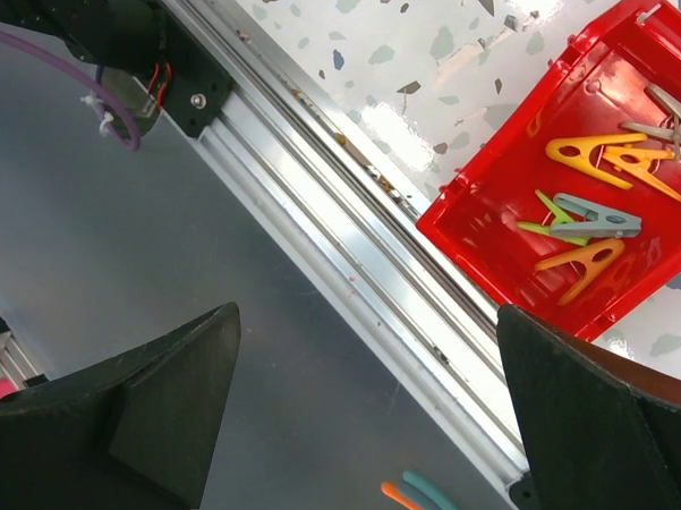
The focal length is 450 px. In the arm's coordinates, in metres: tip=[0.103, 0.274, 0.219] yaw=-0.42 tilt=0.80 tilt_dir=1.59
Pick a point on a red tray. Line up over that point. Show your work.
Red tray: at (590, 91)
Spot straight below the gripper: (456, 256)
Error right in the image ~ 0.068 m
Error up in the image ~ 0.102 m
Image right, in the arm's axes = (cos(yaw), sin(yaw)) = (cos(-0.42), sin(-0.42)) = (0.913, -0.408)
Image up, in the arm's axes = (-sin(yaw), cos(yaw)) = (0.408, 0.913)
Move = error right * image right + error up * image up = 0.068 * (0.913, -0.408) + 0.102 * (0.408, 0.913) = (0.104, 0.065) m
Target = tip + move = (0.103, 0.274) + (0.104, 0.065) = (0.207, 0.339) m
Distance to move = sqrt(0.104**2 + 0.065**2) = 0.123 m
Lined up before moving (within 0.02 m)? 0.123 >= 0.02, so no
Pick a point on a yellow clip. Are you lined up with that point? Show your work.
Yellow clip: at (585, 144)
Spot straight below the gripper: (456, 256)
Error right in the image ~ 0.067 m
Error up in the image ~ 0.067 m
Image right, in the arm's axes = (cos(yaw), sin(yaw)) = (cos(-0.42), sin(-0.42)) = (0.913, -0.408)
Image up, in the arm's axes = (-sin(yaw), cos(yaw)) = (0.408, 0.913)
Move = error right * image right + error up * image up = 0.067 * (0.913, -0.408) + 0.067 * (0.408, 0.913) = (0.089, 0.034) m
Target = tip + move = (0.103, 0.274) + (0.089, 0.034) = (0.192, 0.308) m
Distance to move = sqrt(0.089**2 + 0.034**2) = 0.095 m
Lined up (within 0.02 m)? 0.095 >= 0.02, so no
